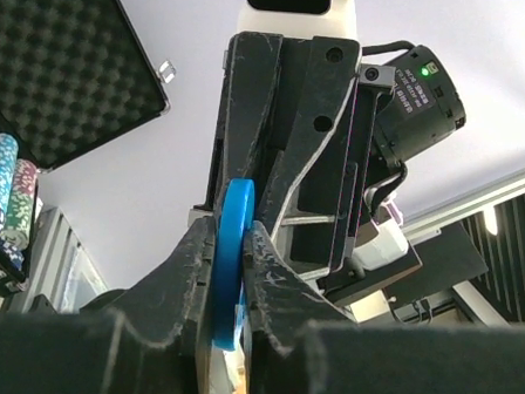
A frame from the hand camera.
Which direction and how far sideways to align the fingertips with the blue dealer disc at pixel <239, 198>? right 0.004 metres
